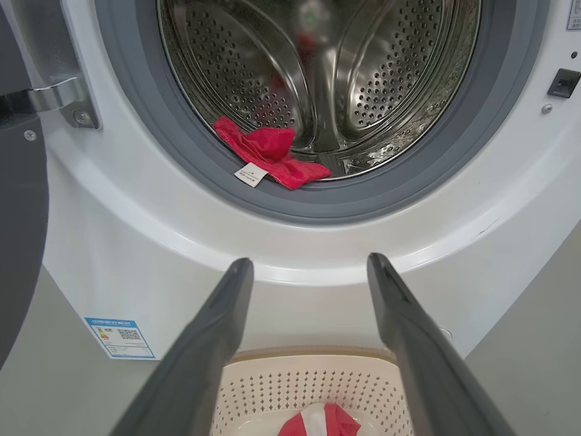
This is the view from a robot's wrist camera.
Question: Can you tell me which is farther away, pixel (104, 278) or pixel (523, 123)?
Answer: The more distant is pixel (104, 278).

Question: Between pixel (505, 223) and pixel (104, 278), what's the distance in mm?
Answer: 428mm or so.

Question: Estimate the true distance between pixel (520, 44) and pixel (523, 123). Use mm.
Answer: 68mm or so.

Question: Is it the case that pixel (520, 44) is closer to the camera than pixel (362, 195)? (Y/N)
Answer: Y.

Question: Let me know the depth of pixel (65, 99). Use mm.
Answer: It's roughly 215mm from the lens.

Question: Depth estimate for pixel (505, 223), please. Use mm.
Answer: 280mm, roughly.

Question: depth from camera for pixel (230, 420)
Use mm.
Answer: 402mm, roughly.

